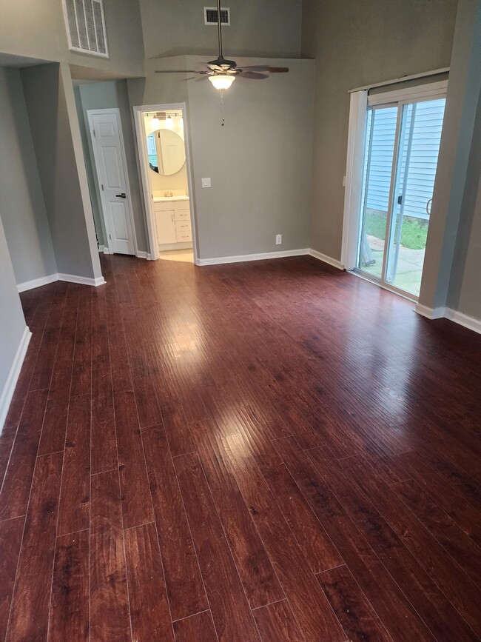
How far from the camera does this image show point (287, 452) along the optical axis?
235 centimetres

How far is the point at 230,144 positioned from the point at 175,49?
4.52 feet

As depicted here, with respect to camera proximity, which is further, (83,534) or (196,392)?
(196,392)

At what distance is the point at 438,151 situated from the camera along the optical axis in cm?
378

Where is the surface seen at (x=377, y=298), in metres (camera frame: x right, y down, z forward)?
(1.57, -0.26, 4.68)

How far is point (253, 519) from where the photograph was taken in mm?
1930

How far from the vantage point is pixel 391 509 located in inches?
77.0

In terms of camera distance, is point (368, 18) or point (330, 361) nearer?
point (330, 361)

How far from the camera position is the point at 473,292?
12.3 ft

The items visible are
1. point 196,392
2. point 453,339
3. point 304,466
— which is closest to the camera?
point 304,466

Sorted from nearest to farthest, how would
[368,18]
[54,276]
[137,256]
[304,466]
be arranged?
[304,466] → [368,18] → [54,276] → [137,256]

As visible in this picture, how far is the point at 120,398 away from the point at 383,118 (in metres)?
4.18

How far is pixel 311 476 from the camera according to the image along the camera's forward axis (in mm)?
2172

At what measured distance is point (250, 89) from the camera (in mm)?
5605

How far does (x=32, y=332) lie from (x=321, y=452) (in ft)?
10.2

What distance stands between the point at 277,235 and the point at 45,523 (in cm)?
526

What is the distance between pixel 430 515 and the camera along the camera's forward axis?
1.92 metres

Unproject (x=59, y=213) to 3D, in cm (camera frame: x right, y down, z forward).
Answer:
(-236, -140, 530)

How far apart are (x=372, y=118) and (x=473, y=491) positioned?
433 centimetres

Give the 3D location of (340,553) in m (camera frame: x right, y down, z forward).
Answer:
(0.43, 1.00, 1.75)

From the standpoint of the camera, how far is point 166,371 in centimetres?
328

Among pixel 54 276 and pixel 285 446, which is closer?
pixel 285 446

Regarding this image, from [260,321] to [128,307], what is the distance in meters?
1.56
